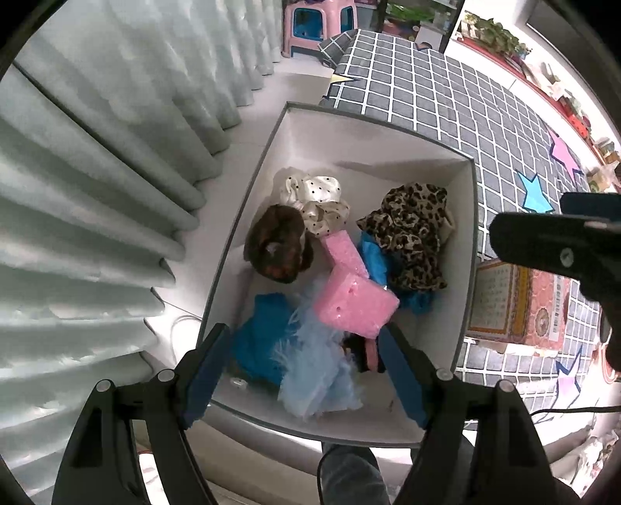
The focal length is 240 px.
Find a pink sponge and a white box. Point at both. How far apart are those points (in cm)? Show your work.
Pink sponge: pixel (352, 304), depth ≈ 17.5 cm
White box: pixel (373, 156), depth ≈ 25.0 cm
Difference in the image plane ≈ 16.2 cm
Depth difference = 25.0 − 17.5 = 7.5 cm
Total distance = √(difference in the image plane² + depth difference²) = √(16.2² + 7.5²) = 17.9 cm
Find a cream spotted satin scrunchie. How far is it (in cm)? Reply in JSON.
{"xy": [315, 197], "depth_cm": 22.3}
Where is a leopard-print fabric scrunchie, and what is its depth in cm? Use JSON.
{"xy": [406, 225], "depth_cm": 19.7}
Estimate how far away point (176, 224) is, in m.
0.786
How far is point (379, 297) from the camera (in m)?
0.183
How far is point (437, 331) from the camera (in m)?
0.198
